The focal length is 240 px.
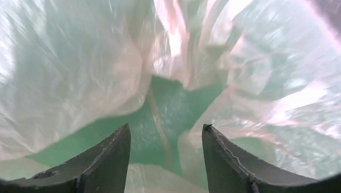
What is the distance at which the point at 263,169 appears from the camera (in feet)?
0.258

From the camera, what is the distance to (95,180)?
0.077m

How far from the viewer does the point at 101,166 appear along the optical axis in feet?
0.278

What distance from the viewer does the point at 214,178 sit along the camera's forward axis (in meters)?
0.110

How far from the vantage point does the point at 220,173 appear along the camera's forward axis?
9.9 cm

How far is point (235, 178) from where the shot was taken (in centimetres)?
7.7

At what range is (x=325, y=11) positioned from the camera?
0.402m

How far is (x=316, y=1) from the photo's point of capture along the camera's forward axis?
398 mm

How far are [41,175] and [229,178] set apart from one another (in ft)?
0.206

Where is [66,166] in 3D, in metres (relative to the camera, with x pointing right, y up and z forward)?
(-0.037, -0.025, 0.084)

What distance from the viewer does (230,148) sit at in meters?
0.101

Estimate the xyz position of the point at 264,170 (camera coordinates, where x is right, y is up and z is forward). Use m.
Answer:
(0.031, -0.024, 0.078)

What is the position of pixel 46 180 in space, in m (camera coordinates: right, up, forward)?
(-0.033, -0.023, 0.063)

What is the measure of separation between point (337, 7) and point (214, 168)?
0.435m
